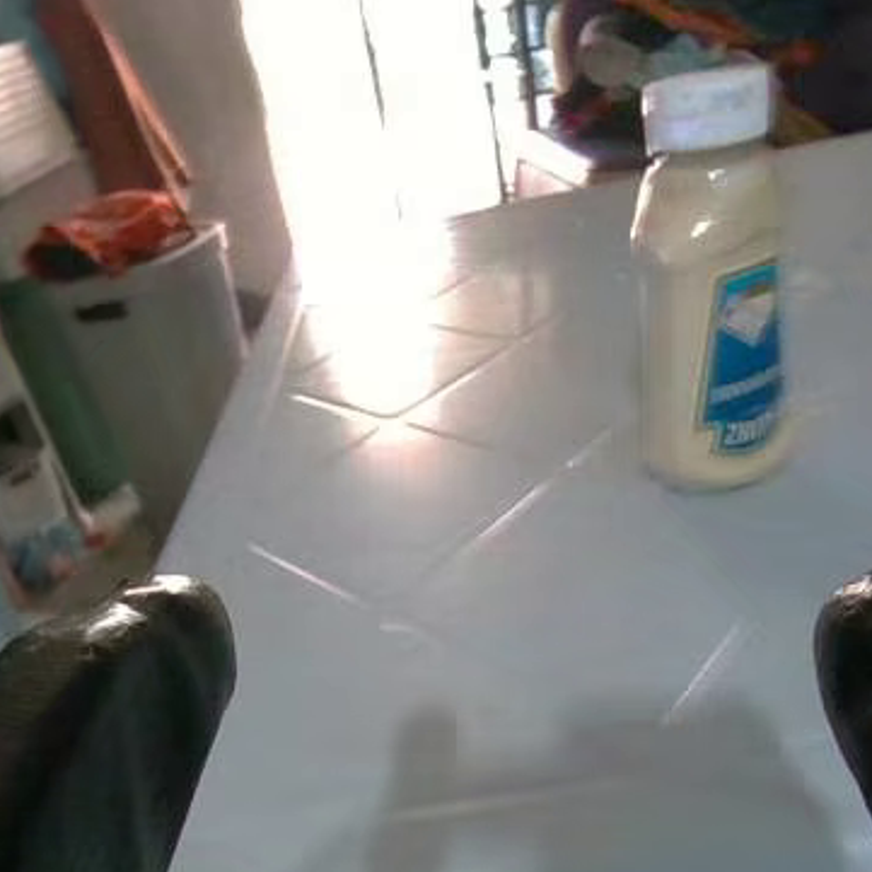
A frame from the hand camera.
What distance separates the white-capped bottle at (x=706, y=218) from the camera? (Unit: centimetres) The distance between the lens and the white-capped bottle at (x=706, y=218) is 31.1 centimetres.
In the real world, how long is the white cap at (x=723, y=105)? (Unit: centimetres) At its longest, the white cap at (x=723, y=105) measures roughly 3.8 centimetres.
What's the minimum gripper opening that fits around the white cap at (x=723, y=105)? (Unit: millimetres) The breadth of the white cap at (x=723, y=105) is about 23 millimetres.
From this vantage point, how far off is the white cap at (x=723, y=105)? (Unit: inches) The white cap at (x=723, y=105) sits 11.7 inches from the camera.
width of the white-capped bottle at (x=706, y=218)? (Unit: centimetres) The real width of the white-capped bottle at (x=706, y=218) is roughly 4.5 centimetres.
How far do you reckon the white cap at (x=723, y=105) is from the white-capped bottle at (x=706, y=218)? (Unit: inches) A straight line from the white cap at (x=723, y=105) to the white-capped bottle at (x=706, y=218) would be 1.3 inches long.
